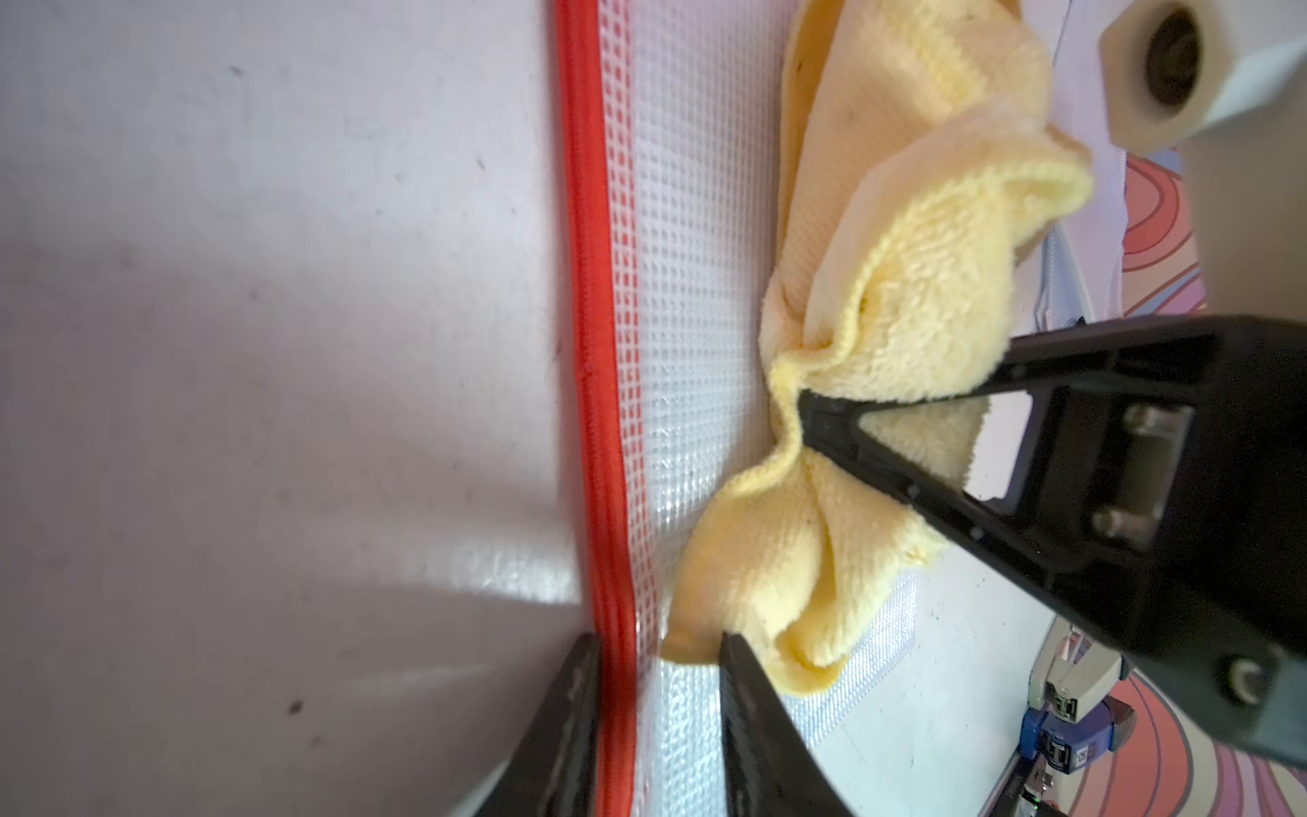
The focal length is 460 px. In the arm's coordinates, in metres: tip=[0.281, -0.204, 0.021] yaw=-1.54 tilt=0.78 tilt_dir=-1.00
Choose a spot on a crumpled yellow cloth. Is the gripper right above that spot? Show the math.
Crumpled yellow cloth: pixel (911, 283)
Where the gripper would land: (638, 646)
Offset right in the picture ≈ 0.037 m
Offset up in the picture ≈ 0.072 m
Picture right, in the arm's axes = (cos(yaw), sin(yaw)) = (cos(-1.54), sin(-1.54)) = (0.031, -1.000)
Picture up, in the arm's axes = (-sin(yaw), cos(yaw)) = (1.000, 0.031)
Move = offset right × picture right + offset up × picture up = 0.037 × (0.031, -1.000) + 0.072 × (1.000, 0.031) = (0.073, -0.035) m
Target = tip + move = (0.281, -0.204) + (0.073, -0.035) = (0.354, -0.239) m
Length of the move = √(0.073² + (-0.035)²) = 0.081 m
Lined up (within 0.02 m)? 0.081 ≥ 0.02, so no
